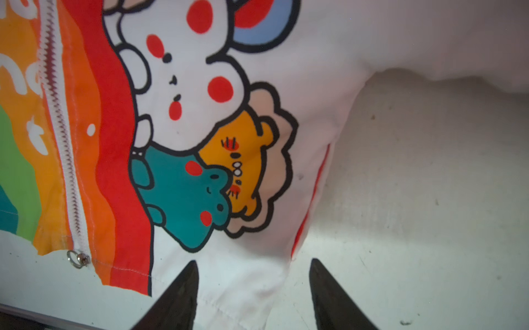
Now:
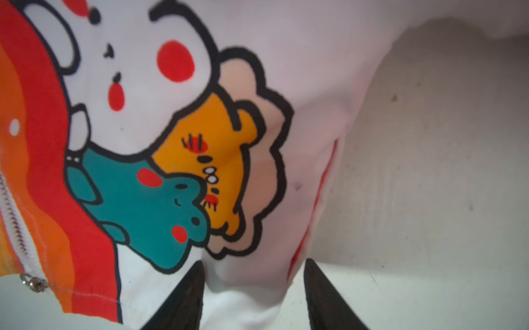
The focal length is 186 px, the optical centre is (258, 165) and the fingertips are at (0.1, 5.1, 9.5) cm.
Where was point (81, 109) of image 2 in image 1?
[147, 118]
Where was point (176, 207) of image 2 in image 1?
[207, 194]
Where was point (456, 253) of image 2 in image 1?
[428, 240]
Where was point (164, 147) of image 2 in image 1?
[207, 146]
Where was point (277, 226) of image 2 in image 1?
[285, 206]
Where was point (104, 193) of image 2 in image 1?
[156, 179]
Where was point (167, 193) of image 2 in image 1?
[203, 181]
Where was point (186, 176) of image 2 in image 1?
[219, 168]
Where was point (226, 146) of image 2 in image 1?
[251, 146]
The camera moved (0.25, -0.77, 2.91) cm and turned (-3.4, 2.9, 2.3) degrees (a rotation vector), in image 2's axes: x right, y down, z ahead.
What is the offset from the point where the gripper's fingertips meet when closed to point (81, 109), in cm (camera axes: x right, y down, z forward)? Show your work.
Same point in image 1: (147, 118)
Lens distortion: small
With the camera's turn undone = (147, 118) rotated by (3.4, -2.9, -2.3) degrees = (130, 109)
Parallax in x = 130 - 81 = 49 px
Pixels from centre = 130 - 258 = -128 px
Depth = (focal length · move right - pixels from centre · move ahead) / parallax = (186 · 0.25 - (-128) · 2.91) / 49 = (46.5 - (-372.48)) / 49 = 418.98 / 49 = 8.6 cm
Right of the camera ≈ -8.3 cm
Down from the camera ≈ -2.4 cm
From the fingertips = (right, down, depth) - fingertips = (-8.3, -2.4, 8.6) - (0.1, 5.1, 9.5) = (-8.4, -7.5, -0.9) cm
Between the fingers? no
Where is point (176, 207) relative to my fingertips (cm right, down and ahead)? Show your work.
Same point in image 1: (207, 194)
Lens distortion: small
With the camera's turn undone = (207, 194) rotated by (3.4, -2.9, -2.3) degrees = (198, 185)
Parallax in x = 198 - 176 = 22 px
Pixels from centre = 198 - 258 = -60 px
Depth = (focal length · move right - pixels from centre · move ahead) / parallax = (186 · 0.25 - (-60) · 2.91) / 22 = (46.5 - (-174.6)) / 22 = 221.1 / 22 = 10.0 cm
Right of the camera = (x - centre x) · depth / focal length = (176 - 258) · 10.0 / 186 = -4.4 cm
Down from the camera = (y - centre y) · depth / focal length = (207 - 165) · 10.0 / 186 = 2.3 cm
From the fingertips = (right, down, depth) - fingertips = (-4.4, 2.3, 10.0) - (0.1, 5.1, 9.5) = (-4.5, -2.8, 0.5) cm
Between the fingers? no
